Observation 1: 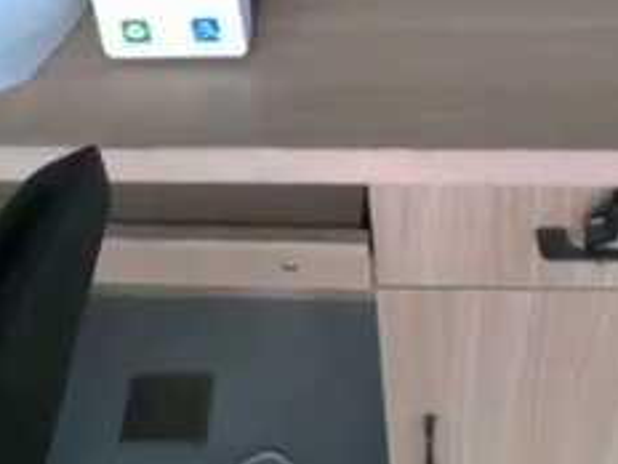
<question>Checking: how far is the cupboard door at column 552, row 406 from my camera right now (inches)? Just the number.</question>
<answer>28.7</answer>
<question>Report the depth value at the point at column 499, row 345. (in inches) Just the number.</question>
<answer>26.0</answer>
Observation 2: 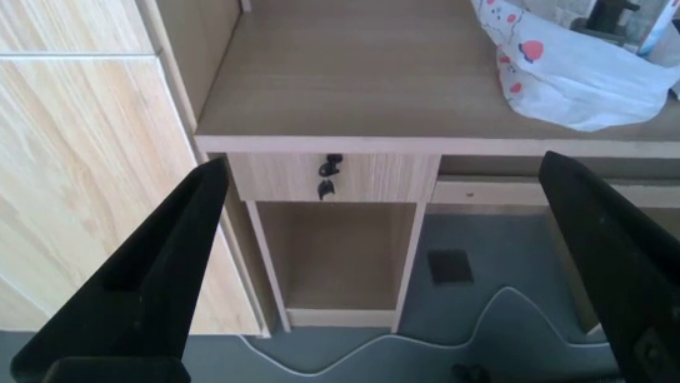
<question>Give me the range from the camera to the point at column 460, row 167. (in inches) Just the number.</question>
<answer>24.0</answer>
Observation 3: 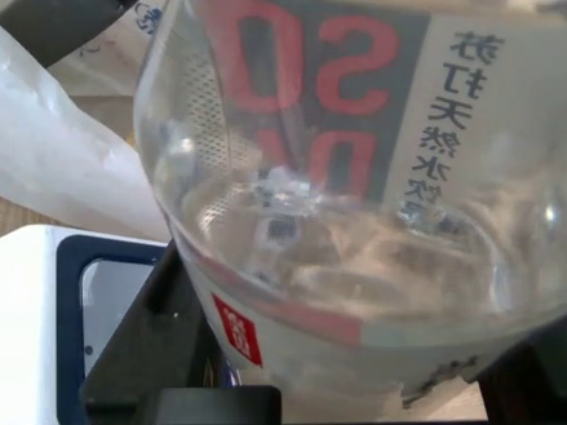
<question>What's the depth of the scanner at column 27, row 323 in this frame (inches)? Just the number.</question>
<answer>6.2</answer>
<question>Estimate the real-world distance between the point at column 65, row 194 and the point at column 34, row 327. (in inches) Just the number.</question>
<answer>3.0</answer>
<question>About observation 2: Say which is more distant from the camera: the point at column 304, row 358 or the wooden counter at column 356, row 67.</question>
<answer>point at column 304, row 358</answer>
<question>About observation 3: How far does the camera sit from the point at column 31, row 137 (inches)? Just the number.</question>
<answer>7.2</answer>
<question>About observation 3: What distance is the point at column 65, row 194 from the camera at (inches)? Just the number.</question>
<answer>8.3</answer>
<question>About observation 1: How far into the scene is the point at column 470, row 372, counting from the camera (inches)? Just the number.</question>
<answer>27.3</answer>
